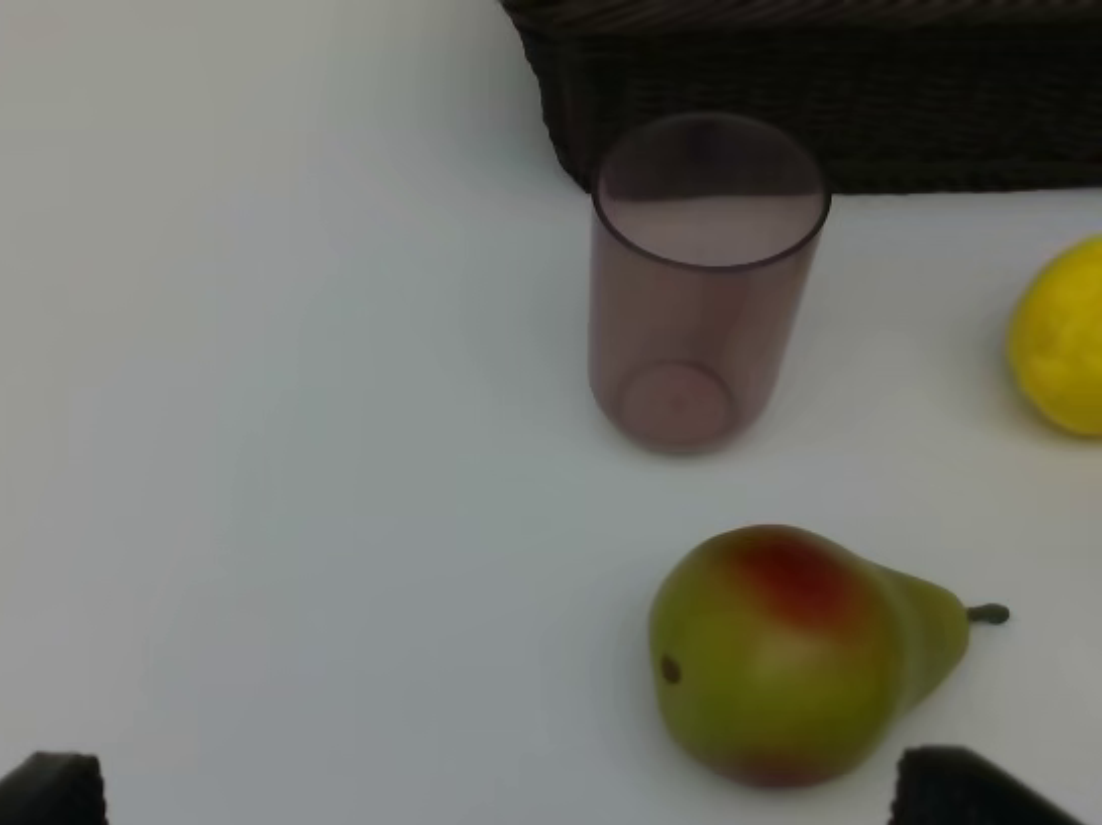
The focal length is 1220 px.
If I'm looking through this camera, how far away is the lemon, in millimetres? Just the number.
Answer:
349
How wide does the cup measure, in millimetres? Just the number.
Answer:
55
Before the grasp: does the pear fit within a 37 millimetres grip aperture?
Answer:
no
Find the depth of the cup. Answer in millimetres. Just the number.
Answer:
344
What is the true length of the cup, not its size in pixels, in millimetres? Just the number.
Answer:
96
